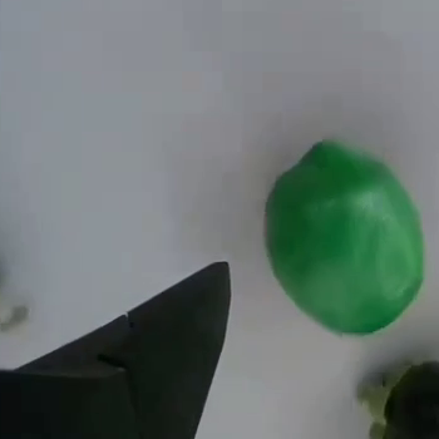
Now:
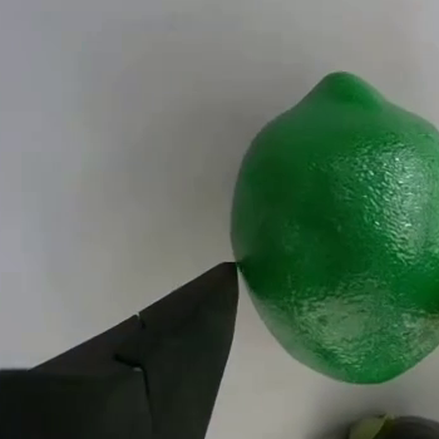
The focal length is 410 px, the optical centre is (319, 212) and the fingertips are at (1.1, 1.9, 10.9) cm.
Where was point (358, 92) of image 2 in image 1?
[332, 159]
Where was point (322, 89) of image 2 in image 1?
[310, 157]
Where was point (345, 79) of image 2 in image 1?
[325, 150]
